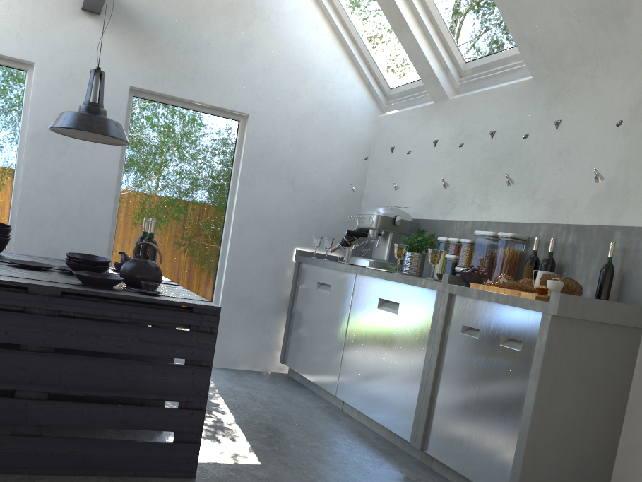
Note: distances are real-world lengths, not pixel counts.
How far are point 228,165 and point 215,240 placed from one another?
64 cm

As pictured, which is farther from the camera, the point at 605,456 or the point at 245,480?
the point at 605,456

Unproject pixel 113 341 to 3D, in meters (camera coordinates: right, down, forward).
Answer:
(-0.87, 0.42, 2.49)

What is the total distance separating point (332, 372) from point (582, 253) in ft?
6.22

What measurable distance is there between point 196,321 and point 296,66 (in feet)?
10.6

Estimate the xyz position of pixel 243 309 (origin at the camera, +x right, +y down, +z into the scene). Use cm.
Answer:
(-66, 58, 520)

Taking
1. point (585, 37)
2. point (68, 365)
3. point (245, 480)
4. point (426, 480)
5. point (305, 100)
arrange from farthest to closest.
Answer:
point (305, 100) → point (585, 37) → point (426, 480) → point (245, 480) → point (68, 365)

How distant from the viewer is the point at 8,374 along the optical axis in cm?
231

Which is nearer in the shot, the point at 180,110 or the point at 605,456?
the point at 605,456

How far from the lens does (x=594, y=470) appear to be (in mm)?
3034

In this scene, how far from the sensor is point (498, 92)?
4.31 metres

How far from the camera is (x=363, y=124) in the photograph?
5.61 m

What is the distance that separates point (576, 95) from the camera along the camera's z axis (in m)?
3.72

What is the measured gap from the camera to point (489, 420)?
10.1 ft

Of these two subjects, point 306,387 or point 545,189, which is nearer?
point 545,189

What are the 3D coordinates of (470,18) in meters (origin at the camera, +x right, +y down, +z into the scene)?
(0.98, -1.45, 4.37)

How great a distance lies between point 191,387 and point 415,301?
1.63 m

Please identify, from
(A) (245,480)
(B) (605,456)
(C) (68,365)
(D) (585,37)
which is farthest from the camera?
(D) (585,37)

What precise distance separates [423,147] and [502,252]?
4.63ft

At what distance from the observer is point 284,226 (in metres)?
5.33

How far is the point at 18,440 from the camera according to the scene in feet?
7.66

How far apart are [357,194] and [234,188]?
1.12 meters

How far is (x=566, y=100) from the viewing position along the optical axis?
3.78 metres
